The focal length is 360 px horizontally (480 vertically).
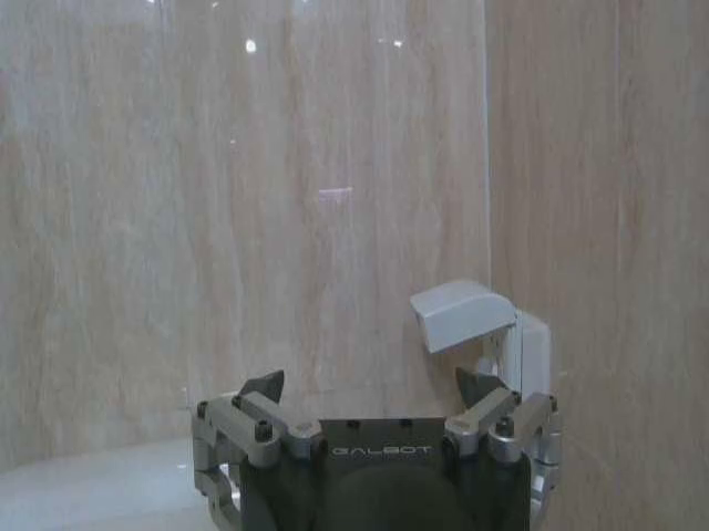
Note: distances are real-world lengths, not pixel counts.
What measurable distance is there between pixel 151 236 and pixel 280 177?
0.631ft

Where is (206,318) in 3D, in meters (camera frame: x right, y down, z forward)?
(-0.222, 0.045, 0.516)

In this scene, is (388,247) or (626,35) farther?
(388,247)

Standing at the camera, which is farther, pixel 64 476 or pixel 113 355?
pixel 113 355

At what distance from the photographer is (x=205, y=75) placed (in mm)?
500

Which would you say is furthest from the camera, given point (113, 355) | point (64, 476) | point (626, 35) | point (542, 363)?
point (113, 355)

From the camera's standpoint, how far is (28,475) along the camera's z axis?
0.45 m

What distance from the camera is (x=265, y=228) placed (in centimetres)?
51.1

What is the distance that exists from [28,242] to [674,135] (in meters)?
0.71

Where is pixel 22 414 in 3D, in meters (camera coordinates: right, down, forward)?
(-0.482, 0.147, 0.505)

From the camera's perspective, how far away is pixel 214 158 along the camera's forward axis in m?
0.50

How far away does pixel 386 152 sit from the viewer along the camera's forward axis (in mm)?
523

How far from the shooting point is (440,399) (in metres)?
0.53

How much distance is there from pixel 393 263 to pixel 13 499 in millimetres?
490

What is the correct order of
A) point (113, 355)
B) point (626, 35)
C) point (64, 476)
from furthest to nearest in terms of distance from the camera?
point (113, 355)
point (64, 476)
point (626, 35)

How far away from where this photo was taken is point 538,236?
41.8cm

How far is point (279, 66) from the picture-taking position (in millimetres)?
509

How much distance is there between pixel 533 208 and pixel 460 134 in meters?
0.15

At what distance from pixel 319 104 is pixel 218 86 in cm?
14.3

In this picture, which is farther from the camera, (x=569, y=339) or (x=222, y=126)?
(x=222, y=126)

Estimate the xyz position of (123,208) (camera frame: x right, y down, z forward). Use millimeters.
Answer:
(-331, -72, 495)

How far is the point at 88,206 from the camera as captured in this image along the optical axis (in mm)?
489

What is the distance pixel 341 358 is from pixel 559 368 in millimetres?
278
